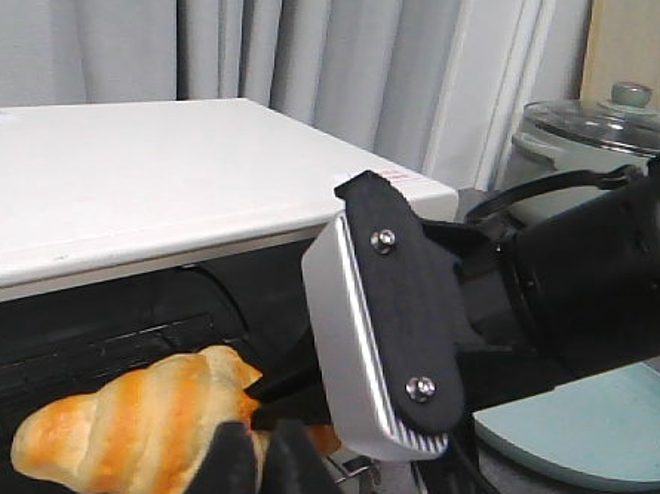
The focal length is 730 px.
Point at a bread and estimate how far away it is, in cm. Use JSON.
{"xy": [132, 441], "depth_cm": 33.3}
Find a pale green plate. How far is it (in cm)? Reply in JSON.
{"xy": [616, 430], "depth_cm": 54.7}
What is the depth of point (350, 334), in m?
0.194
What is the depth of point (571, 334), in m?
0.226
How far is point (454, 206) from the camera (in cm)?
42.0
